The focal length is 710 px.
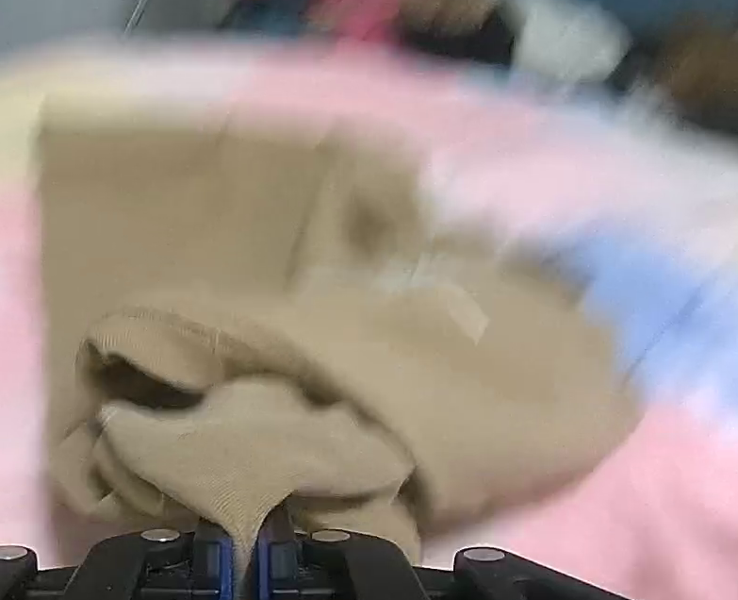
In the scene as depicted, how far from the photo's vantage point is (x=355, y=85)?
769mm

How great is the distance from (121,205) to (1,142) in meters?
0.170

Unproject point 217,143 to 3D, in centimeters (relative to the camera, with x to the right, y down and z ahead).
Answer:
(-10.9, -11.6, 50.4)

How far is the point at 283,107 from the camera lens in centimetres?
68.0

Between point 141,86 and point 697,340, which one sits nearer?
point 697,340

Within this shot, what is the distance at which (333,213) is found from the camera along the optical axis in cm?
46.9

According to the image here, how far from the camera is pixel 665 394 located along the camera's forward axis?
46.0cm

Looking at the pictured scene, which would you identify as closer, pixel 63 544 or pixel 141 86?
pixel 63 544

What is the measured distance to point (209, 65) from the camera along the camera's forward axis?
717 mm

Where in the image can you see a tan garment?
(238, 283)

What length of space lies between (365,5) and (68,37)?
80.9 cm

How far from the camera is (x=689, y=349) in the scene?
53.2 centimetres

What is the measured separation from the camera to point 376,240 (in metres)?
0.470

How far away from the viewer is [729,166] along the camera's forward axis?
3.147ft

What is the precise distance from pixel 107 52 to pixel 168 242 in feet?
1.292

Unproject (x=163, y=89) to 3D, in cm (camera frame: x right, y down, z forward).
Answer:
(-19.7, -21.1, 65.5)

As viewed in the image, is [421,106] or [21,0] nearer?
[421,106]

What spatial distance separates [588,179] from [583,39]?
893mm
